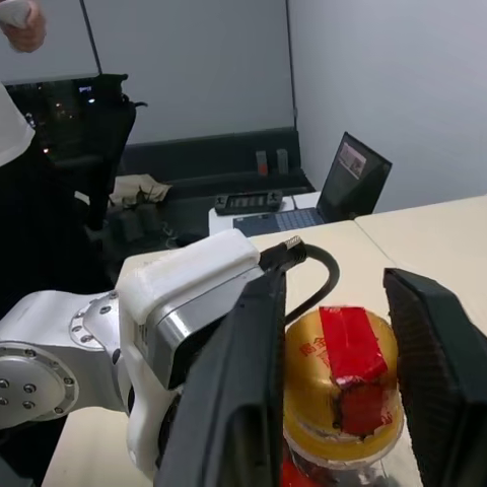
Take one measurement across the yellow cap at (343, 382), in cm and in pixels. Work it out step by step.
Real size ≈ 3.6 cm
Opposite edges: (343, 307), (343, 461)
Apparent size = 461 - 307 = 154 px
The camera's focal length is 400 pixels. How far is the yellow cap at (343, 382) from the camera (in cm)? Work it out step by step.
Distance = focal length * real size / apparent size = 400 * 3.6 / 154 = 9.4 cm
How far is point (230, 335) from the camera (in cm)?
6.9
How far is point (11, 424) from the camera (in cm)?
22.1
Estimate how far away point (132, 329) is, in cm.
12.8
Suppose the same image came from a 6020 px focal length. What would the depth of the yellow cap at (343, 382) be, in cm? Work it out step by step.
Distance = focal length * real size / apparent size = 6020 * 3.6 / 154 = 140.7 cm
